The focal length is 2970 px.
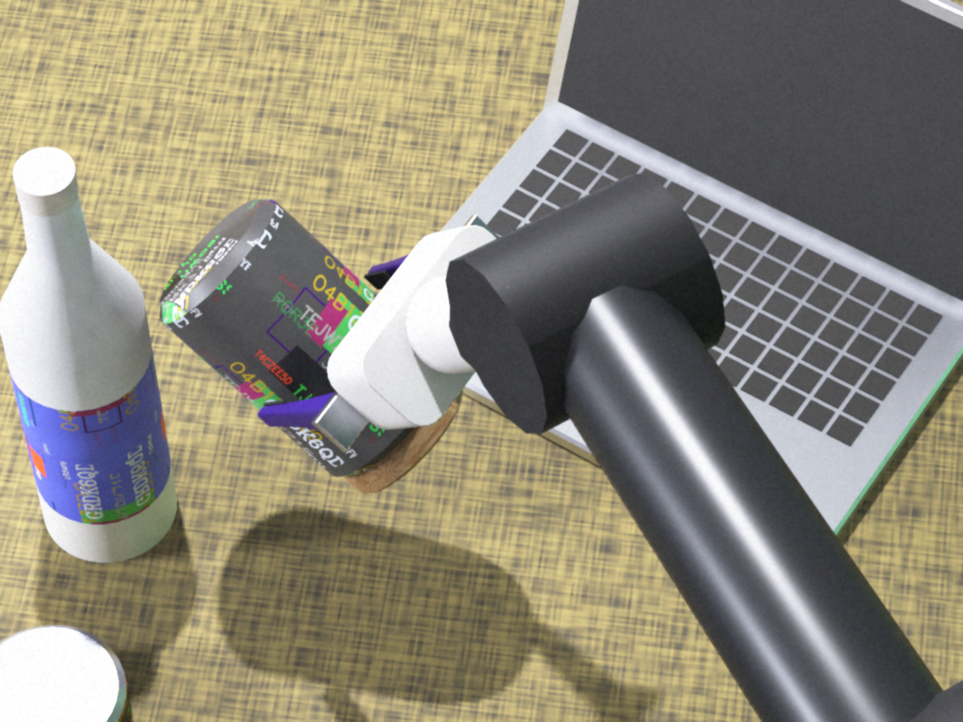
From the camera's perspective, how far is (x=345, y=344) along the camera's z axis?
1.409 meters

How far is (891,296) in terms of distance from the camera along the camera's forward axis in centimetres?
176.1

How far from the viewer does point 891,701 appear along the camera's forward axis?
108.2 cm

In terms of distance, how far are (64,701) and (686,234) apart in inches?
20.11

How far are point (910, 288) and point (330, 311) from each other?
422 millimetres

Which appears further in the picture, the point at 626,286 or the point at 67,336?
the point at 67,336

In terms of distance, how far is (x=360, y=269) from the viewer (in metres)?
1.792

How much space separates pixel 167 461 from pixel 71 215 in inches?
8.91

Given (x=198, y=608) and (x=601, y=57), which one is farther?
(x=601, y=57)

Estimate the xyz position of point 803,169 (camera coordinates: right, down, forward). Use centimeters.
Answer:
(19.1, -11.4, 176.5)

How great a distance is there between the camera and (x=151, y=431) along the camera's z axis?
160.4 centimetres

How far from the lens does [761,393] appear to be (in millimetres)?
1721

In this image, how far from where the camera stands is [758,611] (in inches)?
44.17

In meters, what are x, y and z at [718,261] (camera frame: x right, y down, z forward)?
(0.142, -0.059, 1.779)

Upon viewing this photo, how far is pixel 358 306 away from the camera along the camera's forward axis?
59.81 inches

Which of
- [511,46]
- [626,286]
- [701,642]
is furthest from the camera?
[511,46]

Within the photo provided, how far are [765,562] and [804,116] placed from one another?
65.8cm
